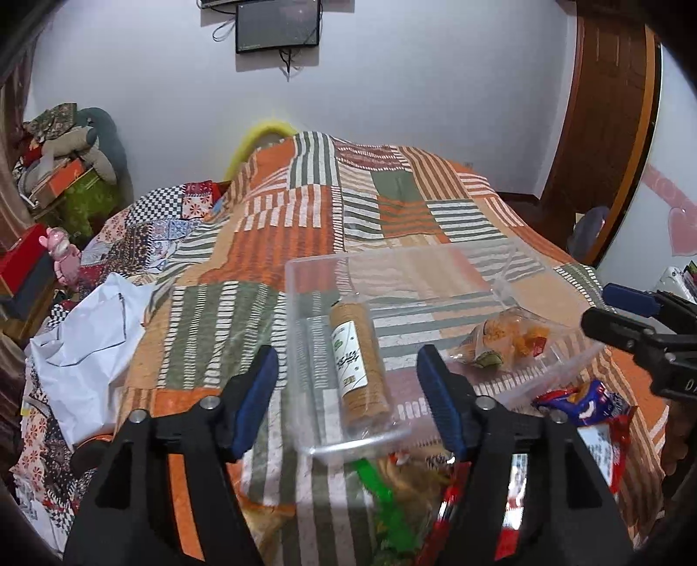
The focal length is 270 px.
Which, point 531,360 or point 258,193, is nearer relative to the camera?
point 531,360

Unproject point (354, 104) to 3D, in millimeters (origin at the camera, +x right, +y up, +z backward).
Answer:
(23, 943, -1203)

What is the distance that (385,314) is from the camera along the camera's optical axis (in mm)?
275

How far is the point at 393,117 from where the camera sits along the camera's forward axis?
51.05 inches

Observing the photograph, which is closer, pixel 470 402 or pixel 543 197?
pixel 470 402

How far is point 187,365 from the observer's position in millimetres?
215

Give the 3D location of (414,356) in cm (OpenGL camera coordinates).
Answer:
(5.8, -6.9, -23.3)

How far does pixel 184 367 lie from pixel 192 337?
0.109ft

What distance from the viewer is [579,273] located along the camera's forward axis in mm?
308

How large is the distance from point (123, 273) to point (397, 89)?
149.0 centimetres

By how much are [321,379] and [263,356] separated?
0.129 meters

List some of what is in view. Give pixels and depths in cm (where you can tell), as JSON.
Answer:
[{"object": "patchwork quilt", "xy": [283, 218], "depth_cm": 43.9}, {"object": "red-and-white packet", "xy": [606, 440]}, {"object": "green wrapper", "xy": [384, 496], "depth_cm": 12.0}]

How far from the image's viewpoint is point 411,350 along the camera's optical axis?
0.782 feet

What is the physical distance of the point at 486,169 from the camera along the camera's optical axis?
1.652 metres

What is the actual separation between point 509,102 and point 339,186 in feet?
5.542

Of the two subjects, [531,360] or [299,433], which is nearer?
[299,433]

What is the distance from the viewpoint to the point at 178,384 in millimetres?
204

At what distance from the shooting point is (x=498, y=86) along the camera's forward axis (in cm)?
118.4
